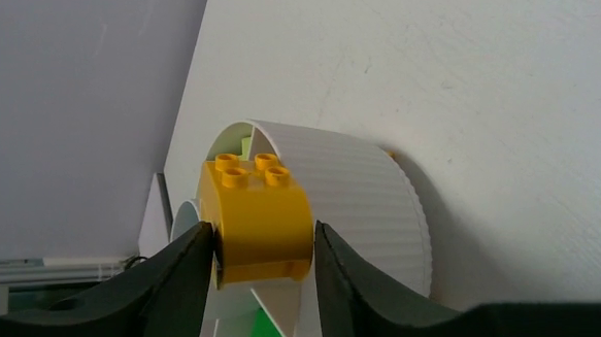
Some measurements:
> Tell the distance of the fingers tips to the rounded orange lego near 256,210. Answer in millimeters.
Approximately 13 mm.
